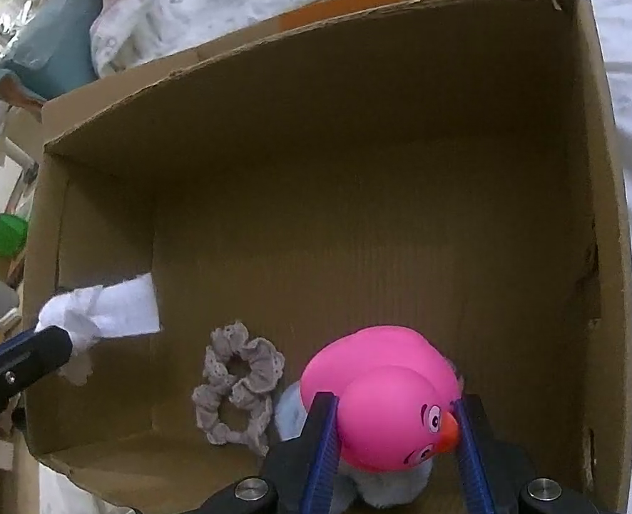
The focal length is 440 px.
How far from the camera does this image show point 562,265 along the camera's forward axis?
180mm

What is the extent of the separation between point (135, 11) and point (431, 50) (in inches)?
23.38

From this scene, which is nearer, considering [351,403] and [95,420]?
[351,403]

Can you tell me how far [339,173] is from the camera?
9.64 inches

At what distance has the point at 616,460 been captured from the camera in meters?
0.084

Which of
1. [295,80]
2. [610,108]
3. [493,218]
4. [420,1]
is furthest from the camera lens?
[493,218]

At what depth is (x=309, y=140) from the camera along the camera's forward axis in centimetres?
23.3

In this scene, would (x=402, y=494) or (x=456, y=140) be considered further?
(x=456, y=140)

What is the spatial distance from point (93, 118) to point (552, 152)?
233mm

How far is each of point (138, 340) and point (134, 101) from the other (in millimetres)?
169

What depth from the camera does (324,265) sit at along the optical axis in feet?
0.785

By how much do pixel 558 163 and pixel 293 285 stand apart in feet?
0.508

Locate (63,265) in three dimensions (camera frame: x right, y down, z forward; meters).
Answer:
(-0.159, 0.002, 0.241)

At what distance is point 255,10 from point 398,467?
0.619 metres

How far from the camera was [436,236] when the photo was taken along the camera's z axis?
0.698ft

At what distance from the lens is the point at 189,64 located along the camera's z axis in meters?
0.353

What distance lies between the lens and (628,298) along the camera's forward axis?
0.085 meters

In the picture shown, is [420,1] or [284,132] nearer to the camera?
[420,1]

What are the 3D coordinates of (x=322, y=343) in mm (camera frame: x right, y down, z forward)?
(3, 45, 231)

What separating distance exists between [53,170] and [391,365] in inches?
9.27

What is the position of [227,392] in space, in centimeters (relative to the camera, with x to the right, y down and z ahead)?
(-5.4, 7.8, 24.8)

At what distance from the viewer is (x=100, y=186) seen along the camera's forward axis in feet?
0.881

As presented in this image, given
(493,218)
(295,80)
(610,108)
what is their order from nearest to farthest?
(610,108)
(295,80)
(493,218)
